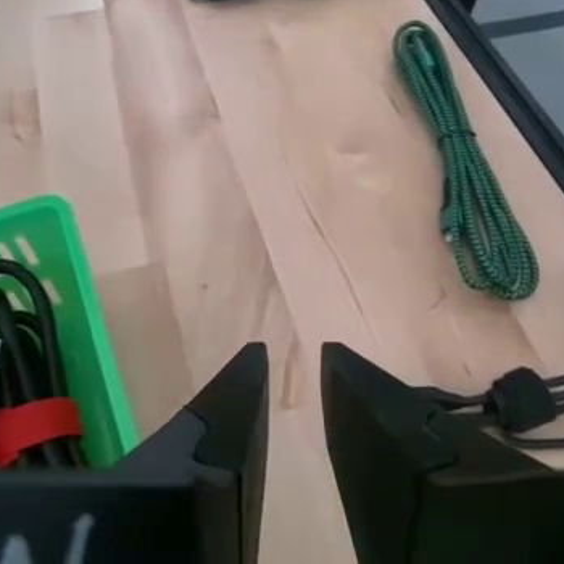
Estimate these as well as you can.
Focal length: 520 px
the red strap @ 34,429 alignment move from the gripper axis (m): 0.078 left / 0.045 down
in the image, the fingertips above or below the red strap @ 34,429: above
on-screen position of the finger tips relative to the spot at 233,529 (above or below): above
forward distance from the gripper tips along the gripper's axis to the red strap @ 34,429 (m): 0.041
